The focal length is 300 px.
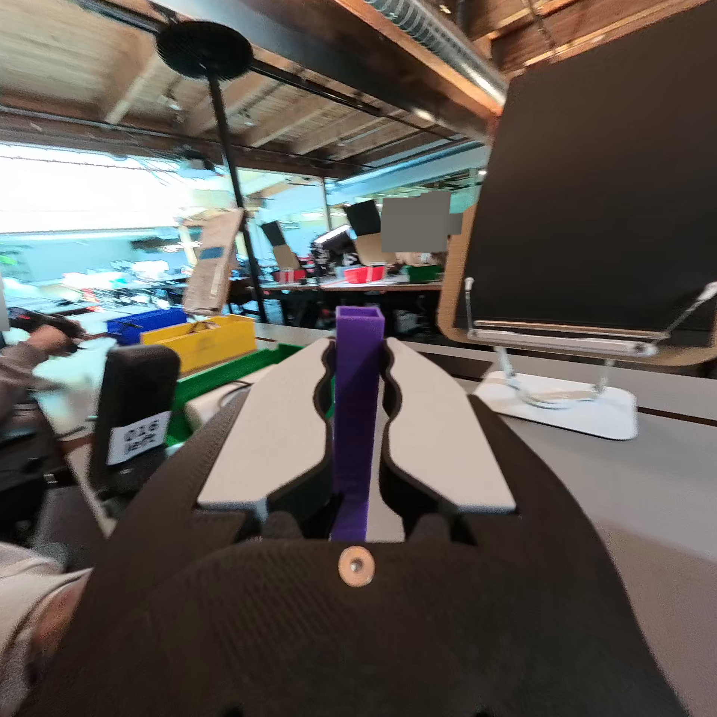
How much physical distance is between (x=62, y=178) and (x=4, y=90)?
99.8 cm

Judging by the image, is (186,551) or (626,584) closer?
(186,551)

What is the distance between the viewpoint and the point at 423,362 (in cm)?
11.1

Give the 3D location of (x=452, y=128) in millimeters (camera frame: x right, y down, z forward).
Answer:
(1400, -3426, 4484)

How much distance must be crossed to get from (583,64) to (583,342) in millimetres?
437

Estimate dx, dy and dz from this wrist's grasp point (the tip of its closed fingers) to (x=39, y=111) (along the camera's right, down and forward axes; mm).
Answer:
(-4126, -3183, 3745)

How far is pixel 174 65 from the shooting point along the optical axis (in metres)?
1.370

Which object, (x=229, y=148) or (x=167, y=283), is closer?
(x=229, y=148)

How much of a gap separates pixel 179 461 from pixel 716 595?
1.311ft

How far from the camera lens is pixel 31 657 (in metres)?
0.198

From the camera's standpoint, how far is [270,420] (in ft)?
0.277

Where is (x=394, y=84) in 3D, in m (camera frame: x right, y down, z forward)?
(0.382, -2.937, 3.221)

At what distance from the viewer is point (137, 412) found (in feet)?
0.678

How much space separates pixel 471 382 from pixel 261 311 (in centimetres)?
143.1

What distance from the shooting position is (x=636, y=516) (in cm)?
30.6

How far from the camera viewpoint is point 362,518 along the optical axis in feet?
0.522

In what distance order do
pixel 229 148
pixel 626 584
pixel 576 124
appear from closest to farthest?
pixel 626 584
pixel 576 124
pixel 229 148

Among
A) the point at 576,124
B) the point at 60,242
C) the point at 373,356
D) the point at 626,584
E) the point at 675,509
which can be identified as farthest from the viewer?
the point at 60,242

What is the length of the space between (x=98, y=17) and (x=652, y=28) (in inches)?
193.23

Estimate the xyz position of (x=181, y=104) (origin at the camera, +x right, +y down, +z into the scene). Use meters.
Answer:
(-2.746, -3.946, 4.671)

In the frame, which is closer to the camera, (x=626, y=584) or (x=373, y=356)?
(x=373, y=356)

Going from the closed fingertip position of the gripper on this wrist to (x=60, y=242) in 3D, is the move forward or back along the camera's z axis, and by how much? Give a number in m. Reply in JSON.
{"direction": "forward", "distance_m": 4.557}

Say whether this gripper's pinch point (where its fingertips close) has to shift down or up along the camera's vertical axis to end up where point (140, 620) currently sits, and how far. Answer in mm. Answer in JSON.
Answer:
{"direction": "down", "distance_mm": 45}

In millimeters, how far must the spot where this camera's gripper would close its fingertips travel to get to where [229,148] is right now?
1801

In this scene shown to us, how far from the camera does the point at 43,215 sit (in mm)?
4481

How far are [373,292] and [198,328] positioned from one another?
5.239ft

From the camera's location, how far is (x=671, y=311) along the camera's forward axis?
1.123 ft
